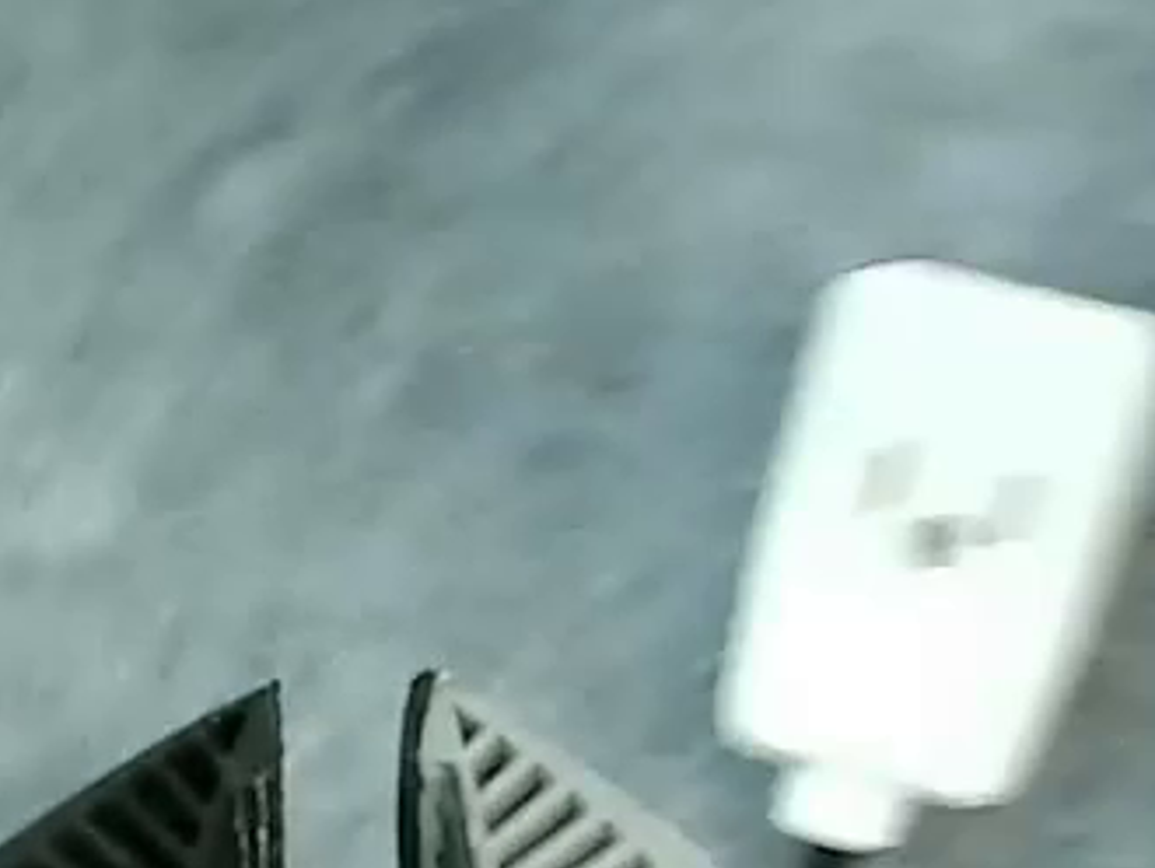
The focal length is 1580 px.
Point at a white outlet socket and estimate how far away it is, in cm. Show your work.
Position in the image: (946, 533)
Opposite edges: (858, 855), (1021, 286)
Apparent span = sqrt((1021 - 858)^2 + (855 - 286)^2) = 592 px
Real span ≈ 5.7 cm
Distance from the camera = focal length * real span / apparent span = 1580 * 5.7 / 592 = 15.2 cm
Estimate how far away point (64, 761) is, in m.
0.194
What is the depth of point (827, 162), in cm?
16.7
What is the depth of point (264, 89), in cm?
18.0
